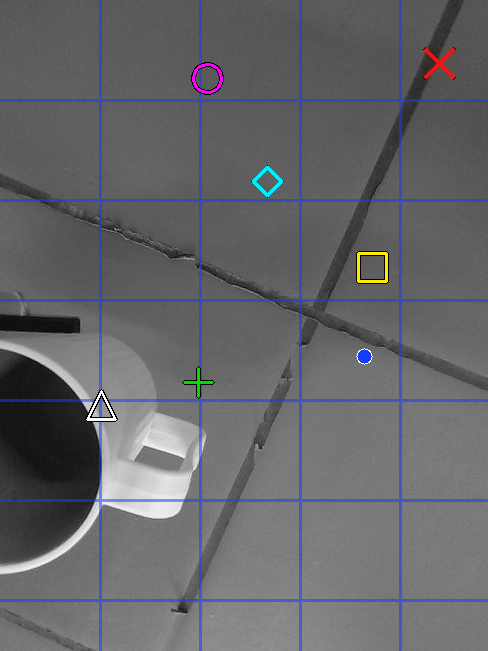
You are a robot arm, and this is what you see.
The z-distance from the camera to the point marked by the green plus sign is 0.39 metres.
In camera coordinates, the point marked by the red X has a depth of 0.33 metres.
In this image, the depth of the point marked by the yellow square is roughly 0.36 metres.
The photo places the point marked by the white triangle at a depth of 0.16 metres.
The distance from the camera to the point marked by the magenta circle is 0.35 metres.
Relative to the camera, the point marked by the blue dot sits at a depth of 0.38 metres.
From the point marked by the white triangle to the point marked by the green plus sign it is 0.24 metres.
